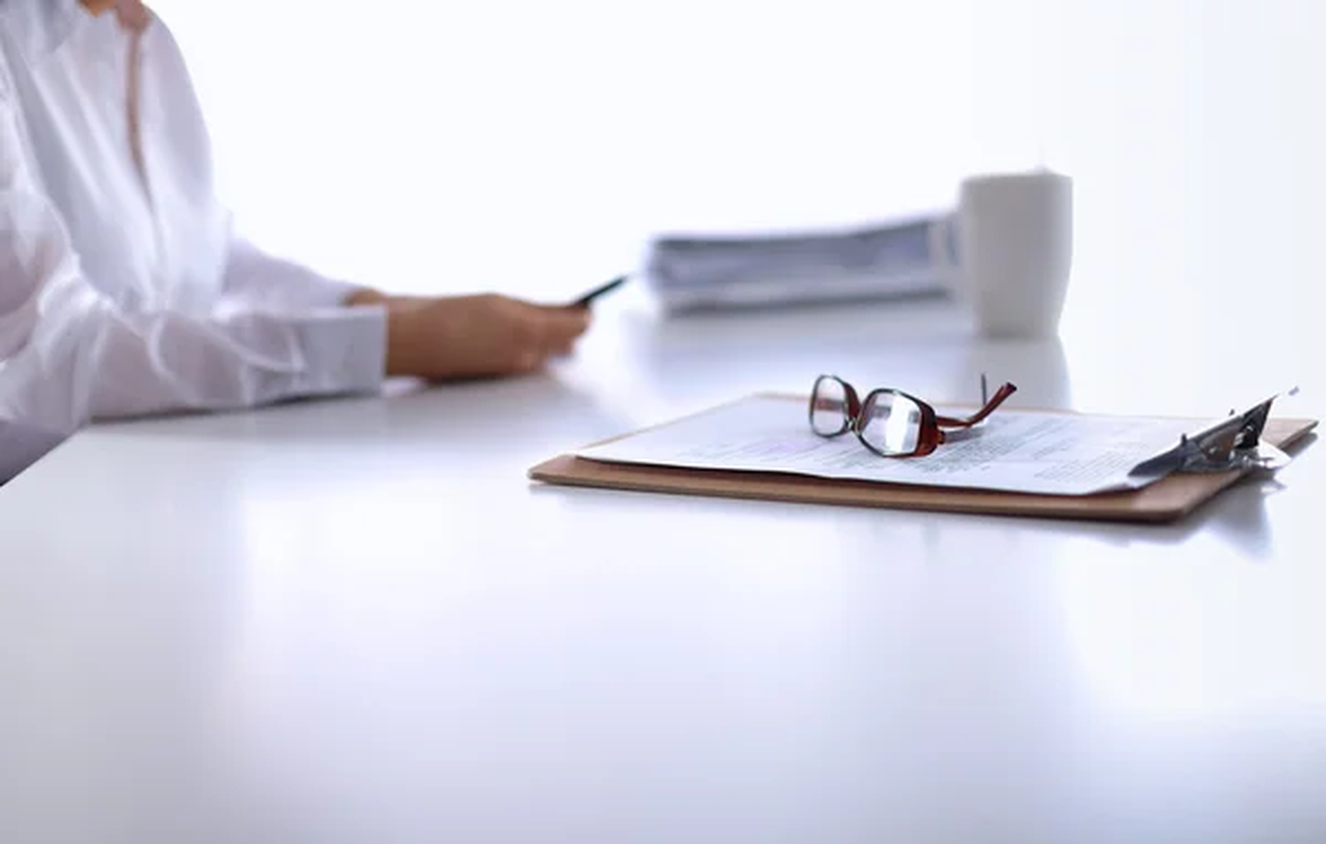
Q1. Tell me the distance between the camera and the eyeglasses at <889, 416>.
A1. approx. 1.057 m

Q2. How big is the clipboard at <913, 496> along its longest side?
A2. approx. 0.330 m

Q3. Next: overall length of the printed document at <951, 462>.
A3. approx. 0.285 m

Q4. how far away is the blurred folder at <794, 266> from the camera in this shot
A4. approx. 2.046 m

